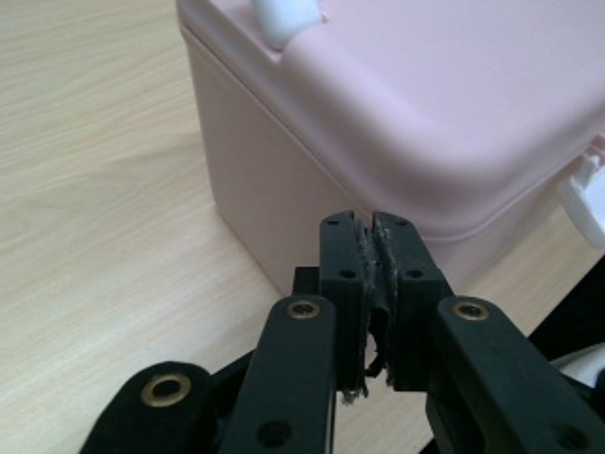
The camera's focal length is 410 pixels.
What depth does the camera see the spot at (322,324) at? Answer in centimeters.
6.8 centimeters
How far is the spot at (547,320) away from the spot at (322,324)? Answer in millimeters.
319 millimeters
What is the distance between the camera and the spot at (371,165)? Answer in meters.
0.123 meters
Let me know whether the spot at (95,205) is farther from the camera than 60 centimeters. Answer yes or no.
no
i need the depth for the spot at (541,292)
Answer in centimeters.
25.6 centimeters
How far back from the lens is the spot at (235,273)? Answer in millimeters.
246 millimeters
